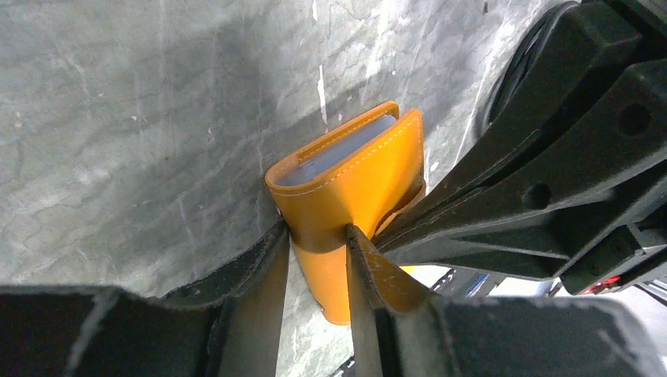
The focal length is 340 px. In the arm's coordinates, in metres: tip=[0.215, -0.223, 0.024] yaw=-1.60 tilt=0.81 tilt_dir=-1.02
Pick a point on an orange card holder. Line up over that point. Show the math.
Orange card holder: at (354, 181)
Where the gripper would land: (318, 230)
Error right in the picture ≈ 0.009 m
Error up in the picture ≈ 0.025 m
Picture right, in the arm's axes = (cos(yaw), sin(yaw)) = (cos(-1.60), sin(-1.60)) = (-0.029, -1.000)
Picture up, in the arm's axes = (-sin(yaw), cos(yaw)) = (1.000, -0.029)
Move = error right × picture right + error up × picture up = 0.009 × (-0.029, -1.000) + 0.025 × (1.000, -0.029) = (0.025, -0.010) m
Goal = tip + move = (0.215, -0.223) + (0.025, -0.010) = (0.240, -0.233) m
Distance to move = √(0.025² + (-0.010)²) = 0.027 m
Lined up to begin with (within 0.02 m)? 0.027 ≥ 0.02, so no
